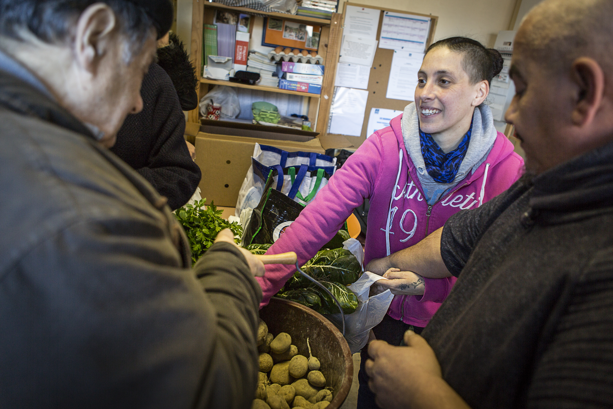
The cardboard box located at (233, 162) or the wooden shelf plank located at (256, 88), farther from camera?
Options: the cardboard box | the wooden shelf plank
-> the wooden shelf plank
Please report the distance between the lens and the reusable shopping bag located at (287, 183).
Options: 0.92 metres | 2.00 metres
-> 2.00 metres
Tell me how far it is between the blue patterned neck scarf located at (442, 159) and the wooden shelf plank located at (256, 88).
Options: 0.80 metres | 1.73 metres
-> 1.73 metres
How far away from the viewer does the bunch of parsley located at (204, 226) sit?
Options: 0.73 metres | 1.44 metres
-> 1.44 metres
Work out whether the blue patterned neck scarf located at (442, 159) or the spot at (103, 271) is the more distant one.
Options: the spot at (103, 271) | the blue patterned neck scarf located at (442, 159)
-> the blue patterned neck scarf located at (442, 159)
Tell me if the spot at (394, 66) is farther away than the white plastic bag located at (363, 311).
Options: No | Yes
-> Yes
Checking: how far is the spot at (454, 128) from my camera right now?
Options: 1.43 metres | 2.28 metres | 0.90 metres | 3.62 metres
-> 1.43 metres
